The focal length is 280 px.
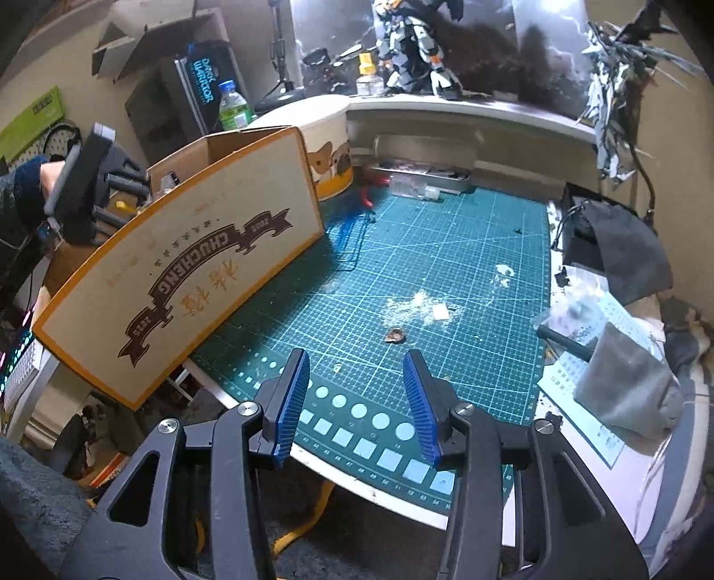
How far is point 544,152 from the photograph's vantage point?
1.163 ft

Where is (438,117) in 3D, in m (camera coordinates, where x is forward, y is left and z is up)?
(0.427, -0.157, 0.318)

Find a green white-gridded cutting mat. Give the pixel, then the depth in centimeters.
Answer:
(429,277), 28.4 centimeters

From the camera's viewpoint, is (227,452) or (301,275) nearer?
(227,452)

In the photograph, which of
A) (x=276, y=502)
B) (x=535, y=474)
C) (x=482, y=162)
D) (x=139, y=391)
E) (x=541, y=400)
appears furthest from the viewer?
(x=482, y=162)

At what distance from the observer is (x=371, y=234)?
0.35 metres

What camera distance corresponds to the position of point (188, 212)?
0.20 metres

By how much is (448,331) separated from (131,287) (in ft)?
0.93

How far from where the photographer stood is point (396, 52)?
0.34m

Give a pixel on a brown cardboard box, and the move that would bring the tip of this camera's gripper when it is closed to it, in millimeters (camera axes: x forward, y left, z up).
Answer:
(188, 268), offset (93, 156, 54)

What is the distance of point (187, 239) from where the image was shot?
0.21 m

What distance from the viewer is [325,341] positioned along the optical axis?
24.8cm

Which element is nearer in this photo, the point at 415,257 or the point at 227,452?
the point at 227,452

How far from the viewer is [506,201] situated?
0.36 metres

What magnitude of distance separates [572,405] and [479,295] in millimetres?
143

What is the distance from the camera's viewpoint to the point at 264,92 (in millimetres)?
550

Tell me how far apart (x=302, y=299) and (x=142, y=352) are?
179 millimetres

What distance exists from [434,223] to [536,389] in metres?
0.24

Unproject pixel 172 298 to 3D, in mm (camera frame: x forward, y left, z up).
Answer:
(218, 170, -10)
